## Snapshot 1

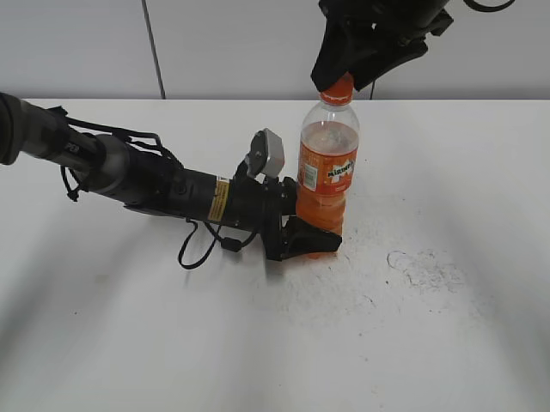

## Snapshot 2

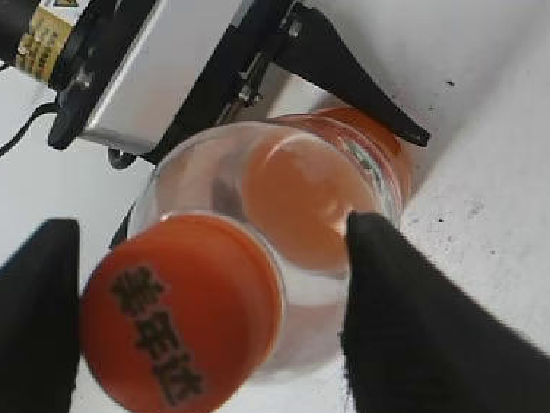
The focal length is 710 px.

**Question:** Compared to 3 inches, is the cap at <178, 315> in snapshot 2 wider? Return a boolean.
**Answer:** false

